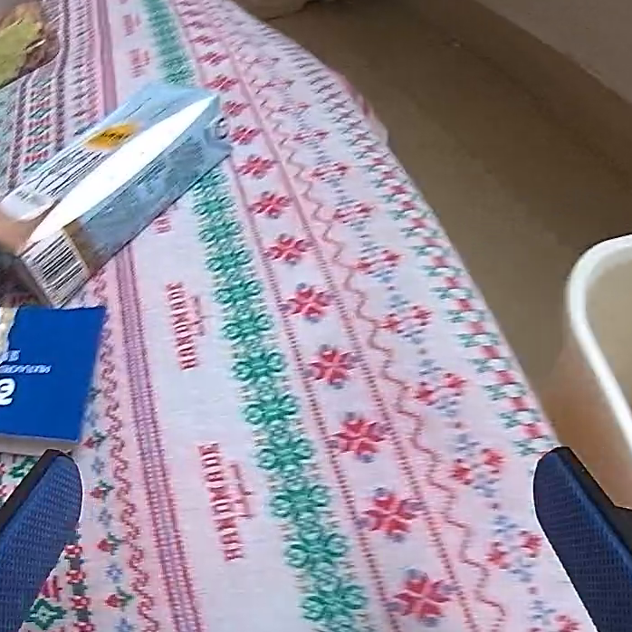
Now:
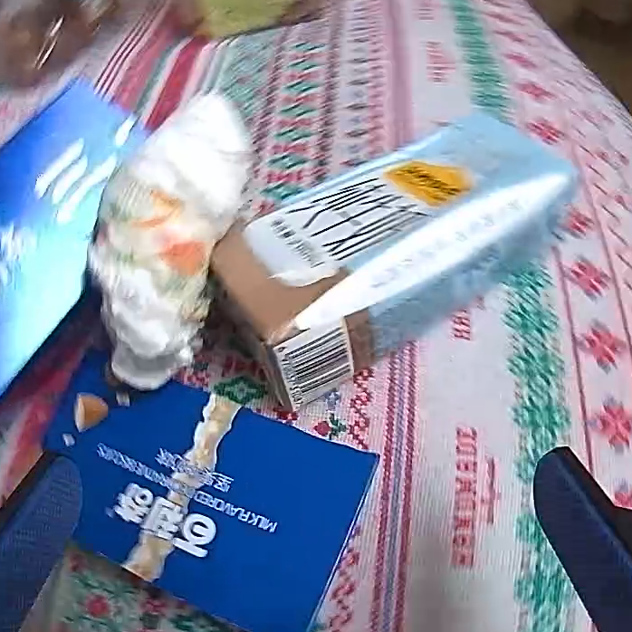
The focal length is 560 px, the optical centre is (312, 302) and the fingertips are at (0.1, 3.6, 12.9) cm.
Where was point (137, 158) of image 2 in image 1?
out of view
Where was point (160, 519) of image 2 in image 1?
out of view
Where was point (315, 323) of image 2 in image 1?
[44, 236]
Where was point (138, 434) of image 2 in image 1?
out of view
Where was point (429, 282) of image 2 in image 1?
[115, 193]
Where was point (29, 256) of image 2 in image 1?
out of view
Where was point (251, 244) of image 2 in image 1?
[3, 208]
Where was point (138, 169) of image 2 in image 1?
out of view
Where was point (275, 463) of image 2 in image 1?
[44, 332]
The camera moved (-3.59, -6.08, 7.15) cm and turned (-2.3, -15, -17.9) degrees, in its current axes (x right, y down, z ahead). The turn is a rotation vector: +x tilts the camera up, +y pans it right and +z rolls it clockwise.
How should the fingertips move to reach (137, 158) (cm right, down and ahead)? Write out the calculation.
Same point in image 1: out of view, so can't triangulate
Estimated depth ≈ 14.8 cm
Right of the camera ≈ -4.9 cm
Down from the camera ≈ -4.1 cm
Offset = (right, down, depth) - fingertips = (-4.9, -4.1, 14.8) - (0.1, 3.6, 12.9) = (-5.0, -7.7, 1.9) cm
Would the fingertips close on that exact spot? no
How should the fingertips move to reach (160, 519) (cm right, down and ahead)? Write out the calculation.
Same point in image 1: out of view, so can't triangulate
Estimated depth ≈ 13.0 cm
Right of the camera ≈ -3.8 cm
Down from the camera ≈ 5.5 cm
Offset = (right, down, depth) - fingertips = (-3.8, 5.5, 13.0) - (0.1, 3.6, 12.9) = (-3.9, 1.9, 0.1) cm
Would the fingertips close on that exact spot? maybe
